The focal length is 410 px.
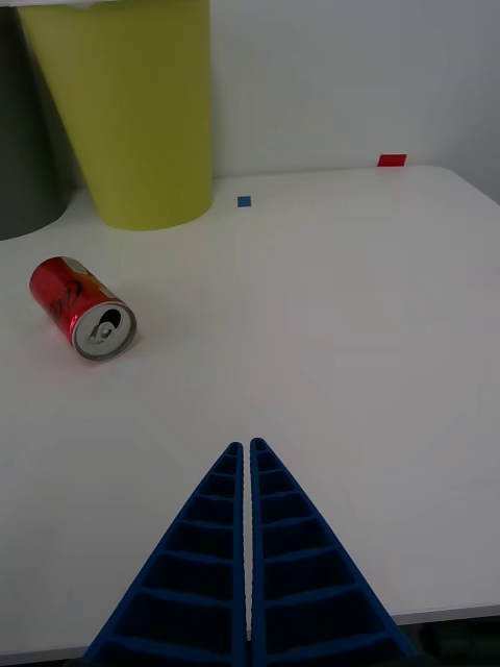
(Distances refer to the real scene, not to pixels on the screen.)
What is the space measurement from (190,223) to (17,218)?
215 mm

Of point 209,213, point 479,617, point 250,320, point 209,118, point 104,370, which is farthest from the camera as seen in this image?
point 209,213

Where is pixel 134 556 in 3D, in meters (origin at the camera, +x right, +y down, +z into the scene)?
(-0.058, 0.115, 0.212)

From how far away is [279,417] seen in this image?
280 millimetres

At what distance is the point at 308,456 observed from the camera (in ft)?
0.835

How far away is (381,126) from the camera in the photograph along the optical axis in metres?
0.627

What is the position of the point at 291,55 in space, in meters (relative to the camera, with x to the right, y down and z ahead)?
(0.063, -0.388, 0.559)

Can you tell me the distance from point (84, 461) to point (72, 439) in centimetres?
2.2

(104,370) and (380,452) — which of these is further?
(104,370)

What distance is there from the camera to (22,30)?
44.7 cm

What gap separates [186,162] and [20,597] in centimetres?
44.3

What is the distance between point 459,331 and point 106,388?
28.9cm

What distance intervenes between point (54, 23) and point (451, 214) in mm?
482

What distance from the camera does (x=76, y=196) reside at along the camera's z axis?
0.624m

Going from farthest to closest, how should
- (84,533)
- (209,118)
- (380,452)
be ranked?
(209,118) > (380,452) > (84,533)

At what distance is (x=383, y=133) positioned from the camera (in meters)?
0.635

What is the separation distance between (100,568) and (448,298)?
0.350 m

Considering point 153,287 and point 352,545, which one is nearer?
point 352,545

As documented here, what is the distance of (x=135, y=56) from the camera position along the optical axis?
1.273 ft

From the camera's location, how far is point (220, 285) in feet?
1.355

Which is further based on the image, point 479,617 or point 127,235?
point 127,235

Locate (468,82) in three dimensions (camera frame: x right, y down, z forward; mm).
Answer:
(327, -373, 594)

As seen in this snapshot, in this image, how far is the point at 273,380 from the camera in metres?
0.307
